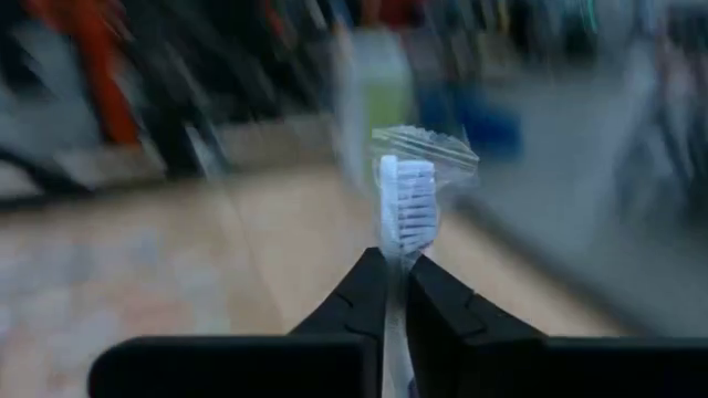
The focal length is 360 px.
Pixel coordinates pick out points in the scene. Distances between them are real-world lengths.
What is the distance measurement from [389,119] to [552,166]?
2929 millimetres

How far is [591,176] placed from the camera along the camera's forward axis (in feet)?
9.314

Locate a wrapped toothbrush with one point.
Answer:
[408,199]

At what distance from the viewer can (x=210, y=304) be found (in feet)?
1.270

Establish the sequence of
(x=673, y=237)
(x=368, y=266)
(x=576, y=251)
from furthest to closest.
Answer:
(x=673, y=237), (x=576, y=251), (x=368, y=266)

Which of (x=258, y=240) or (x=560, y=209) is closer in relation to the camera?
(x=258, y=240)

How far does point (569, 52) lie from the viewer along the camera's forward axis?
4004mm

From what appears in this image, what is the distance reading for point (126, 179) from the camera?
22.97 inches

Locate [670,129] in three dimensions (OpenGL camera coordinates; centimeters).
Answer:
(195.6, 44.0, -219.4)

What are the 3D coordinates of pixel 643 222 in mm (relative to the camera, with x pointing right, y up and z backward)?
(1819, -138, -2236)

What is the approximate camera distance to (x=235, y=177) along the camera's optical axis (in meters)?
0.641

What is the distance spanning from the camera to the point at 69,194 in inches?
20.74

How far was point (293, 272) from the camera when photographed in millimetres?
439

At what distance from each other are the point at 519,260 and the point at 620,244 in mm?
2004

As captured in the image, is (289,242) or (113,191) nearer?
(289,242)

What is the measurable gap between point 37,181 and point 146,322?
314 mm

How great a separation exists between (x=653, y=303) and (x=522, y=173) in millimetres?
1431

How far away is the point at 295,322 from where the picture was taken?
372mm
